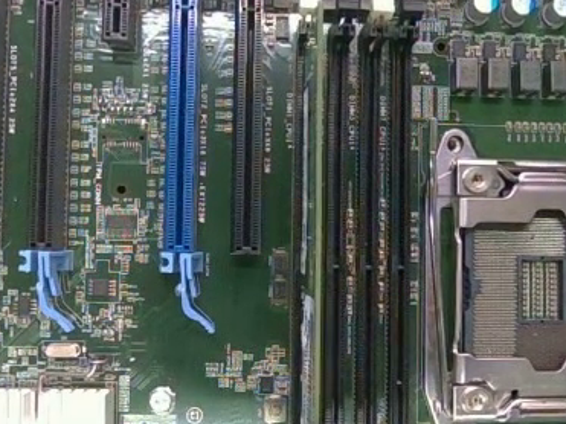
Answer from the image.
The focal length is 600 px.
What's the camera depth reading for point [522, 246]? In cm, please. 19.3
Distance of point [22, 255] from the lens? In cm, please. 17.6
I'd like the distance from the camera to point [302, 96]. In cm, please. 19.6
